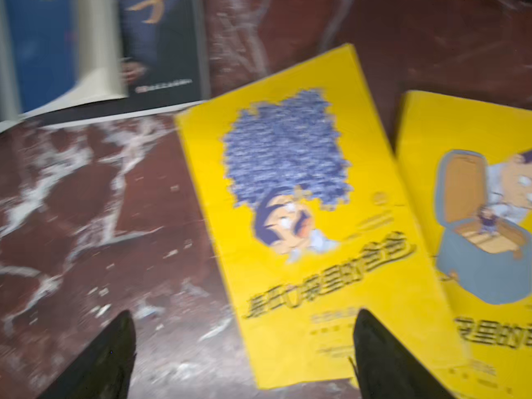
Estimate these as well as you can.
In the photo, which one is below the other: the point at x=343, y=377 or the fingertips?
the point at x=343, y=377

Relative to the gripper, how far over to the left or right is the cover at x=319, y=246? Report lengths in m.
right 0.056 m

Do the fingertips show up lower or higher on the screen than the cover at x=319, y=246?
lower

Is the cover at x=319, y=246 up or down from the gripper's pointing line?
down

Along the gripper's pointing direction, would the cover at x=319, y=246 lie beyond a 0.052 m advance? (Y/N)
Y

